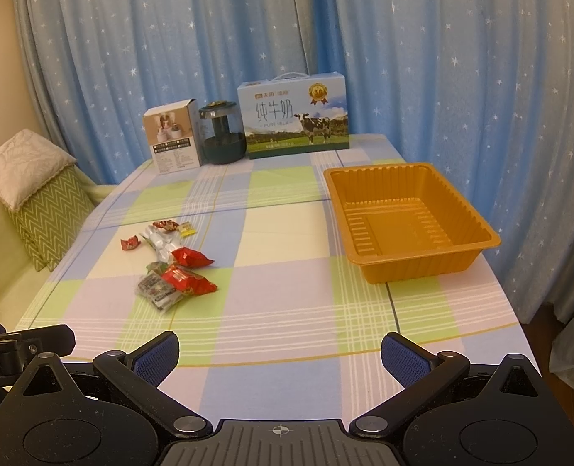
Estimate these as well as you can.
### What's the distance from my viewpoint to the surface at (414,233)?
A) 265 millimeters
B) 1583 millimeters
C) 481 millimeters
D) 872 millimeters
C) 481 millimeters

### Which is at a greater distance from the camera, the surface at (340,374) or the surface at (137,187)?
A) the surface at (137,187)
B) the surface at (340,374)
A) the surface at (137,187)

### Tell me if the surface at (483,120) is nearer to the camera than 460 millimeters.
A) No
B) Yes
A) No

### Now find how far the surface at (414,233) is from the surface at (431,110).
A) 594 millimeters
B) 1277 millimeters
A) 594 millimeters

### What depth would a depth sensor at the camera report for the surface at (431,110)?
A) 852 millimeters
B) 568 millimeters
A) 852 millimeters

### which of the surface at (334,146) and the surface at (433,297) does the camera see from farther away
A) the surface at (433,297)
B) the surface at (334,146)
B) the surface at (334,146)

